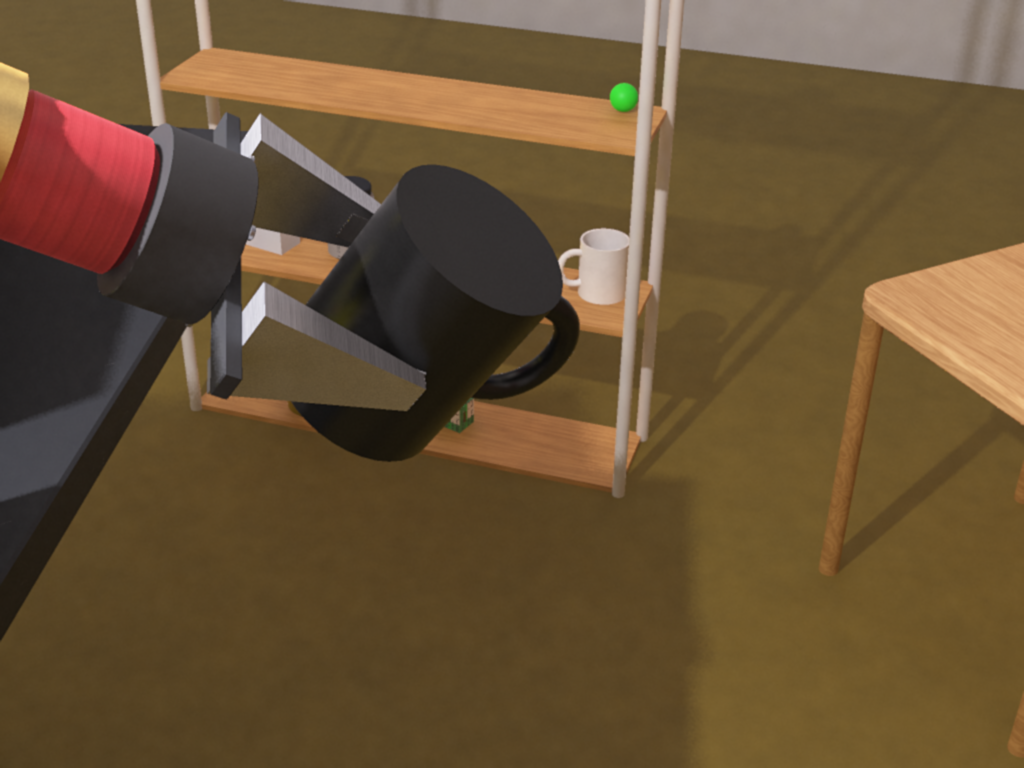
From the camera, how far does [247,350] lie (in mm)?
421

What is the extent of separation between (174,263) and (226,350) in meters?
0.032

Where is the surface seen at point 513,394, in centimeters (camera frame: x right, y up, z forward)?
(0.1, -0.4, 53.4)

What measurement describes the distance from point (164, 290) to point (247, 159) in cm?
5.1

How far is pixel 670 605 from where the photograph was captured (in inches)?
76.55

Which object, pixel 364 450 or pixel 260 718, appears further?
pixel 260 718

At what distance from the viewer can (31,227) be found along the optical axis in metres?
0.408

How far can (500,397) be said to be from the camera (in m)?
0.533

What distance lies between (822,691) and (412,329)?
148.7cm

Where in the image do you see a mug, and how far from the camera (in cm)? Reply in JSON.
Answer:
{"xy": [443, 306], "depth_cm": 44.4}

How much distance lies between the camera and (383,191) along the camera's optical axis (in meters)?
3.062

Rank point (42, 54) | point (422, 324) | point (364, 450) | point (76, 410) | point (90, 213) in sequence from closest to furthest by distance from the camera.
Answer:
point (90, 213) < point (422, 324) < point (364, 450) < point (76, 410) < point (42, 54)

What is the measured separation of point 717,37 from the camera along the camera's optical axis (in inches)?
150.54

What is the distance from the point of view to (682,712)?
5.824 feet

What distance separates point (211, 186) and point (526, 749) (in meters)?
1.400

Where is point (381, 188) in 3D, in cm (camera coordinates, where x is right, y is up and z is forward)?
(-29.0, 43.4, 307.5)

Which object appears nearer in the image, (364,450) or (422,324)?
(422,324)

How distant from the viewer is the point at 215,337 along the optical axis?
0.424m
